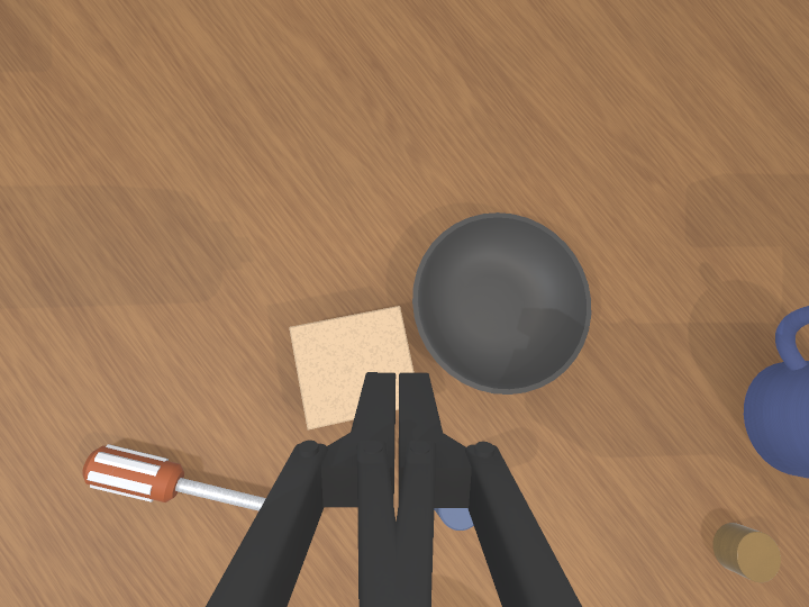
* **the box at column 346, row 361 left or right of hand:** left
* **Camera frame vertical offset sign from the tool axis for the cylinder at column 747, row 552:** down
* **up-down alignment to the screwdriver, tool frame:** down 9.5 centimetres
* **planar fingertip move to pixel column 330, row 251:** left 4.2 centimetres and up 0.2 centimetres
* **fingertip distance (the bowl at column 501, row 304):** 17.0 centimetres
